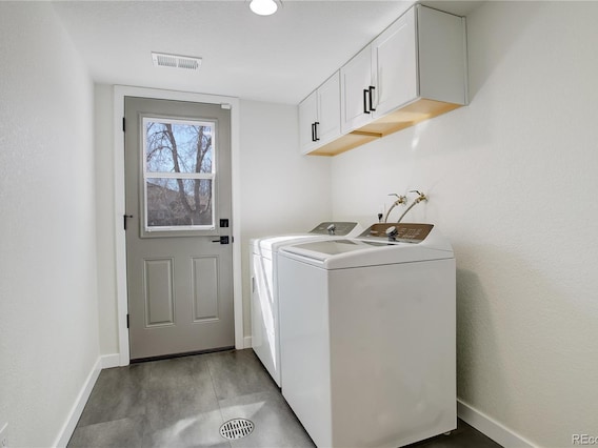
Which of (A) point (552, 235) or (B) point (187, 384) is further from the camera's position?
(B) point (187, 384)

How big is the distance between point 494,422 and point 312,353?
1015 millimetres

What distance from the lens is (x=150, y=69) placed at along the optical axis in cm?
249

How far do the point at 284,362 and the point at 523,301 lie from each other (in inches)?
52.9

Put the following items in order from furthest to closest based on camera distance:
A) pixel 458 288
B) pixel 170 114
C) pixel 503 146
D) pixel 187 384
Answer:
pixel 170 114, pixel 187 384, pixel 458 288, pixel 503 146

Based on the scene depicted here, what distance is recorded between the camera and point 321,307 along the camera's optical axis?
1553 mm

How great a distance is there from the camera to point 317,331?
63.1 inches

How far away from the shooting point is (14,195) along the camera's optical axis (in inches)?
51.5

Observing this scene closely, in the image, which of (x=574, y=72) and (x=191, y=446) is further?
(x=191, y=446)

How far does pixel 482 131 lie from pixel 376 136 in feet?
2.95

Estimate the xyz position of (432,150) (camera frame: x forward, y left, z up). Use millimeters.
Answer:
(2093, -827, 454)

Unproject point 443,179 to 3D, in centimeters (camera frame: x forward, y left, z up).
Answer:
(201, -86, 27)

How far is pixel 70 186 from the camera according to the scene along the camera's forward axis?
6.66 feet

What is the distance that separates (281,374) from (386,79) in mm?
1940

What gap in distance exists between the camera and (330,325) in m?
1.50

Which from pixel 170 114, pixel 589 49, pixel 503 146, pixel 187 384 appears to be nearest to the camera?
pixel 589 49

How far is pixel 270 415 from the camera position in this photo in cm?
200

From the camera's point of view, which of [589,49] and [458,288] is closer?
[589,49]

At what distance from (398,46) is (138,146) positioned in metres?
2.14

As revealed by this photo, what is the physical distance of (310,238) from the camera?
236 cm

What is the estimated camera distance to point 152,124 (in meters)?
2.89

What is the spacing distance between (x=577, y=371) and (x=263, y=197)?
2.49 m

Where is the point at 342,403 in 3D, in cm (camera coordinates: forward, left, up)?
(151, -20, -80)
